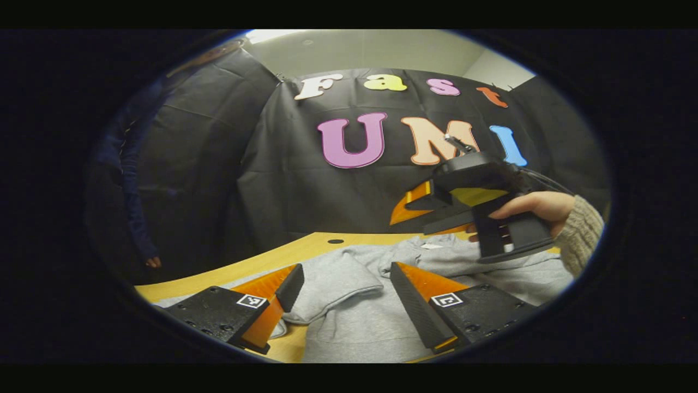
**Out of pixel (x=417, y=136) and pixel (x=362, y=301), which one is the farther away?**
pixel (x=417, y=136)

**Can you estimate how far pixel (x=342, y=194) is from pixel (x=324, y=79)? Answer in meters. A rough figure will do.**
0.69

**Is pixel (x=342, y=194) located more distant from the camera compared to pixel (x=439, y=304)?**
Yep.

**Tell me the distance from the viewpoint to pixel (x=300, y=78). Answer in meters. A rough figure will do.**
0.71

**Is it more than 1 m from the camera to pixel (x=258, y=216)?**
Nope.

